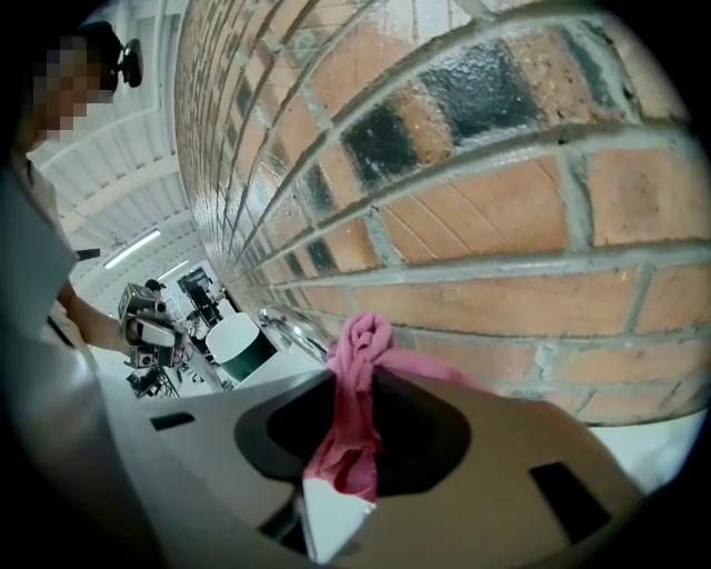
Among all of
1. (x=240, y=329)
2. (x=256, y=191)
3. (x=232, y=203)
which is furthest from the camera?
(x=240, y=329)

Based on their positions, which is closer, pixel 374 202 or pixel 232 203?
pixel 374 202

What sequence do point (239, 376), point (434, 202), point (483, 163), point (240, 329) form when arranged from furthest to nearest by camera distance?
point (240, 329) > point (239, 376) > point (434, 202) > point (483, 163)

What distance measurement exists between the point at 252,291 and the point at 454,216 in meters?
0.79

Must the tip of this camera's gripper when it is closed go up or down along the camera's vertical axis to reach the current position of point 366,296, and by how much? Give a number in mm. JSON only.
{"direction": "up", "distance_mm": 38}

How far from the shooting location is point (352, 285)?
0.18 m

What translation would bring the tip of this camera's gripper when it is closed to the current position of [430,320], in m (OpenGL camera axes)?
(0.073, 0.019, -0.033)

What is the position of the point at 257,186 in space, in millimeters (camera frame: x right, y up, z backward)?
(-143, 139, -202)

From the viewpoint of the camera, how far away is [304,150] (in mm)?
123

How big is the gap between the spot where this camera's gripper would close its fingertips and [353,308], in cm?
10.3

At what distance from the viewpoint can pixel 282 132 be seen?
12.4 centimetres

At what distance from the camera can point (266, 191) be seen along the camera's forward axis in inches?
7.69

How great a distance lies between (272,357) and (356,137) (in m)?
0.64

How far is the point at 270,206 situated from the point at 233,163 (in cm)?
13.7

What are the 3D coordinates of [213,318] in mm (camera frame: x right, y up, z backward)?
(-3259, -832, -3124)

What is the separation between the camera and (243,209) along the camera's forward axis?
0.28 meters

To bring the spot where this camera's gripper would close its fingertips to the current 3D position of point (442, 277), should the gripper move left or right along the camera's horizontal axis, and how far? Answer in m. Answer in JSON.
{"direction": "right", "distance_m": 0.069}

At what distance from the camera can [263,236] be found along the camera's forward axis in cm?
27.4

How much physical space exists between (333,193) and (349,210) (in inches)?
0.82

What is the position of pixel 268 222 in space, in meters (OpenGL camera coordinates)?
(-0.136, 0.092, -0.235)

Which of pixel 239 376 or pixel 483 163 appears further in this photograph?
pixel 239 376

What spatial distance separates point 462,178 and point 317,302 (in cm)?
25.0

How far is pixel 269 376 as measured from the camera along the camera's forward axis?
18.48 inches

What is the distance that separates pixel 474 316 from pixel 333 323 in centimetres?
21.4

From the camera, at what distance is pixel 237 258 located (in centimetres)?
55.4

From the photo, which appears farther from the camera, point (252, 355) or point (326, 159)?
point (252, 355)

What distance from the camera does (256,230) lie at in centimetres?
28.6
